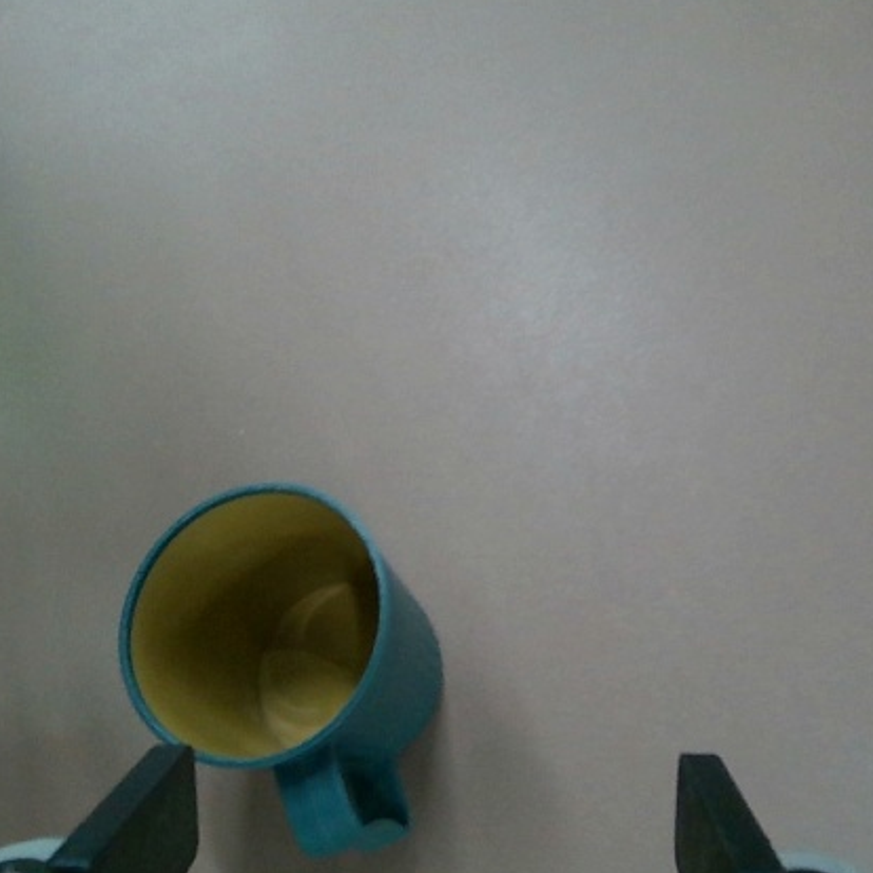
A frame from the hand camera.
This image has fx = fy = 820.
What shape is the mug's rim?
The mug's rim is round.
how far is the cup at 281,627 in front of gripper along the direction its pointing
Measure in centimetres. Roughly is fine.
Around 17 cm.
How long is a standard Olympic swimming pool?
50 meters
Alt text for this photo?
A blue mug with a yellow inside sits on a plain grayish surface between two dark gripper fingers.
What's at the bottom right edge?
A dark gripper finger
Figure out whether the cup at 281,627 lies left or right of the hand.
Left.
